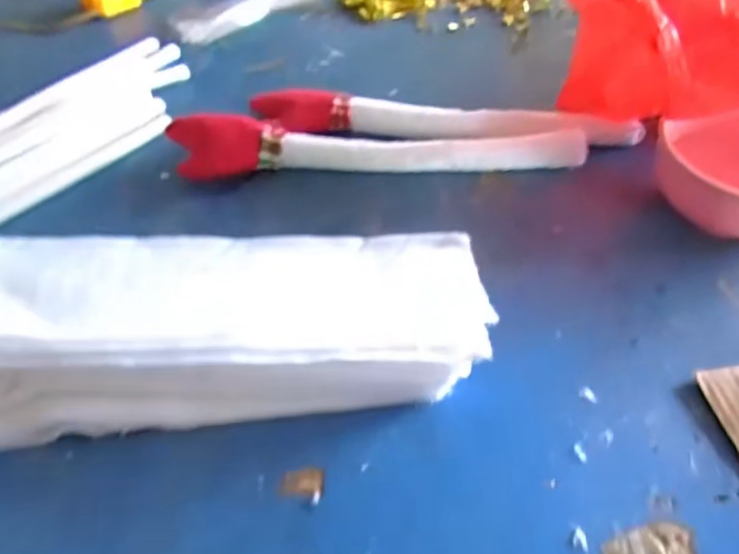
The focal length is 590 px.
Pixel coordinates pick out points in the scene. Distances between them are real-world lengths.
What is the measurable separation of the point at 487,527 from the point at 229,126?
41.1 cm

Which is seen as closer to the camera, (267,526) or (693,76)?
(267,526)

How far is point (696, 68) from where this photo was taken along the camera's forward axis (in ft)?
1.452

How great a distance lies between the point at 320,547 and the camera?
1.163 feet

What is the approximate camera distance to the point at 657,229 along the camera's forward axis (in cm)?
52.3

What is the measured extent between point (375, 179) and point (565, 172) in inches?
7.35

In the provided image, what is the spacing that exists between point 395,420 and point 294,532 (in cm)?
9.8

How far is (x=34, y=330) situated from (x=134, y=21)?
556 millimetres

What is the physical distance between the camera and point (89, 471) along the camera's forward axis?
1.297 feet

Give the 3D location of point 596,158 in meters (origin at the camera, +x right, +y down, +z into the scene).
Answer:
(0.227, -0.118, 0.588)

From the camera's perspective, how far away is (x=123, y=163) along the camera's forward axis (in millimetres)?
588

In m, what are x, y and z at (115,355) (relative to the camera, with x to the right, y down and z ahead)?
(-0.156, 0.048, 0.370)

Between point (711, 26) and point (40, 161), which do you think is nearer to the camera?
point (711, 26)

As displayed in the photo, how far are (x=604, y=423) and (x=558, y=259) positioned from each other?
0.151 metres

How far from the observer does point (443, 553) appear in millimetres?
351

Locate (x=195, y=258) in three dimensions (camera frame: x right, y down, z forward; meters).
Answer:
(-0.122, -0.013, 0.424)

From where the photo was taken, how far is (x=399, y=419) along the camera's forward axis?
411mm

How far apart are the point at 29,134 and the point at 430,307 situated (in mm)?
455

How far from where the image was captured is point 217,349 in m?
0.375

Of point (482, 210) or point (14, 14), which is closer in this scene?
point (482, 210)

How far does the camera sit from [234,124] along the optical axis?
563 mm

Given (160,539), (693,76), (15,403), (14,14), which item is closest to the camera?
(160,539)

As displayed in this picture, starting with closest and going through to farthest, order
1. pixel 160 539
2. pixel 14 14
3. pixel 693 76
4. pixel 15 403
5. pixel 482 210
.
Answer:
pixel 160 539 → pixel 15 403 → pixel 693 76 → pixel 482 210 → pixel 14 14
